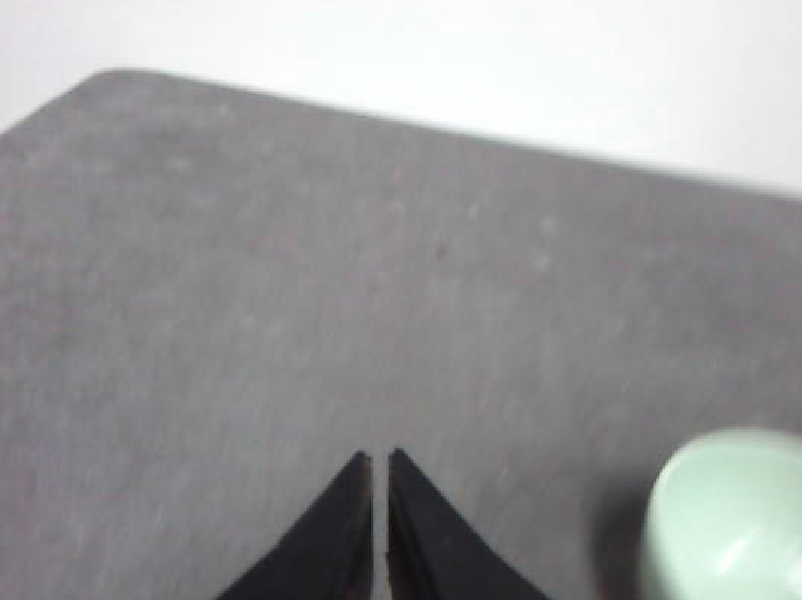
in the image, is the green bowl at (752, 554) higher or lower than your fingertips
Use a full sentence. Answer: In the image, the green bowl at (752, 554) appears lower than the fingertips.
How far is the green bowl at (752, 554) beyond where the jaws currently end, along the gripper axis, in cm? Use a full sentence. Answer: The remaining forward travel before the fingers are even with the green bowl at (752, 554) is 13.4 cm.
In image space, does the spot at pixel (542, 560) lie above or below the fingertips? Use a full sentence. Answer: The spot at pixel (542, 560) appears below the fingertips in the frame.
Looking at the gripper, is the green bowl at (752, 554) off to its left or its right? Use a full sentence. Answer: Relative to my fingers, the green bowl at (752, 554) is on my right.
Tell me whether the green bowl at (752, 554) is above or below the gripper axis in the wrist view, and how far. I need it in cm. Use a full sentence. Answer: In the wrist camera image, the vertical offset of the green bowl at (752, 554) from the gripper's pointing line is 13.2 cm down.
